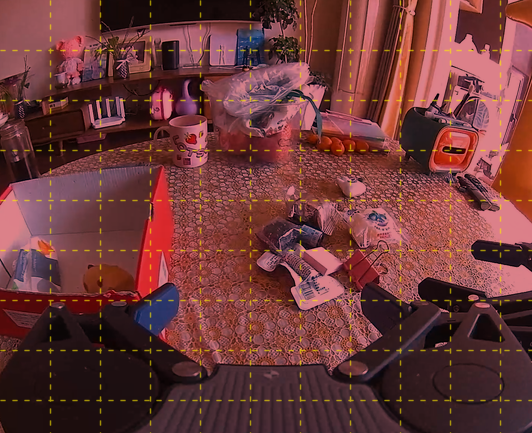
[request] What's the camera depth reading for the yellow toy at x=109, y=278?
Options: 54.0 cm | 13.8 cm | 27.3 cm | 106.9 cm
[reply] 27.3 cm
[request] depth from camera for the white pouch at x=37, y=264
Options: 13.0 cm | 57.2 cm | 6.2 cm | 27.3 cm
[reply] 27.3 cm
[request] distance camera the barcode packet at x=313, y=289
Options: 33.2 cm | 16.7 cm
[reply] 33.2 cm
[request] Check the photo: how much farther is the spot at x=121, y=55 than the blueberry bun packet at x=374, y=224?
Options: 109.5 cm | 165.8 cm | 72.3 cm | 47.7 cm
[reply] 109.5 cm
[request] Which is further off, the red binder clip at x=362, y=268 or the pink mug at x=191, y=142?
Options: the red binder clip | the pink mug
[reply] the pink mug
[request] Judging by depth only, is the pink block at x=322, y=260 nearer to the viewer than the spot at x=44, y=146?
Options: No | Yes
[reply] Yes
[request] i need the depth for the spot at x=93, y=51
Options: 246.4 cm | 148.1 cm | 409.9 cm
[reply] 148.1 cm
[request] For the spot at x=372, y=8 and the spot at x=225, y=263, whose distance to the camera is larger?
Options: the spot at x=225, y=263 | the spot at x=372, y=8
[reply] the spot at x=372, y=8
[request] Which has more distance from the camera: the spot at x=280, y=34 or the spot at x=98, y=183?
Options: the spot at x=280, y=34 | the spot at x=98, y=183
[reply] the spot at x=280, y=34
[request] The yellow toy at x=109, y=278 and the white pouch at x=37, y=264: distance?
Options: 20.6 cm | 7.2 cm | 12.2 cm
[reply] 12.2 cm
